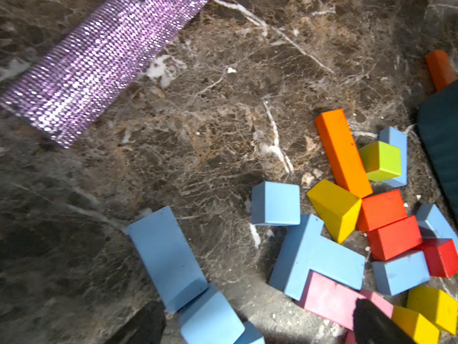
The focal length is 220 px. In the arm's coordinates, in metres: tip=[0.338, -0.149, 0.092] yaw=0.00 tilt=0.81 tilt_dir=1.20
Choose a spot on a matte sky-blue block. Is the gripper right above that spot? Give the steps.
Matte sky-blue block: pixel (210, 323)
Where the gripper would land: (219, 284)
Offset right in the image ≈ -0.010 m
Offset up in the image ≈ -0.017 m
Image right, in the arm's axes = (cos(yaw), sin(yaw)) = (cos(0.00), sin(0.00)) = (1.000, 0.000)
Image up, in the arm's axes = (-sin(yaw), cos(yaw)) = (0.000, 1.000)
Move = offset right × image right + offset up × image up = -0.010 × (1.000, 0.000) + (-0.017) × (0.000, 1.000) = (-0.010, -0.017) m
Goal = tip + move = (0.338, -0.149) + (-0.010, -0.017) = (0.328, -0.166) m
Length of the move = √((-0.010)² + (-0.017)²) = 0.01972 m
Lined up (within 0.02 m)? 0.01972 < 0.02, so yes
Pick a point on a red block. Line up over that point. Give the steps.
Red block: pixel (392, 239)
Where the gripper would land: (219, 284)
Offset right in the image ≈ 0.170 m
Offset up in the image ≈ 0.033 m
Image right, in the arm's axes = (cos(yaw), sin(yaw)) = (cos(0.00), sin(0.00)) = (1.000, 0.000)
Image up, in the arm's axes = (-sin(yaw), cos(yaw)) = (0.000, 1.000)
Move = offset right × image right + offset up × image up = 0.170 × (1.000, 0.000) + 0.033 × (0.000, 1.000) = (0.170, 0.033) m
Goal = tip + move = (0.338, -0.149) + (0.170, 0.033) = (0.508, -0.116) m
Length of the move = √(0.170² + 0.033²) = 0.173 m
Already lined up (within 0.02 m)? 0.173 ≥ 0.02, so no
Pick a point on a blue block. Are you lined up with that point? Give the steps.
Blue block: pixel (159, 241)
Where the gripper would land: (219, 284)
Offset right in the image ≈ -0.044 m
Offset up in the image ≈ 0.029 m
Image right, in the arm's axes = (cos(yaw), sin(yaw)) = (cos(0.00), sin(0.00)) = (1.000, 0.000)
Image up, in the arm's axes = (-sin(yaw), cos(yaw)) = (0.000, 1.000)
Move = offset right × image right + offset up × image up = -0.044 × (1.000, 0.000) + 0.029 × (0.000, 1.000) = (-0.044, 0.029) m
Goal = tip + move = (0.338, -0.149) + (-0.044, 0.029) = (0.294, -0.120) m
Length of the move = √((-0.044)² + 0.029²) = 0.053 m
Lined up (within 0.02 m)? 0.053 ≥ 0.02, so no
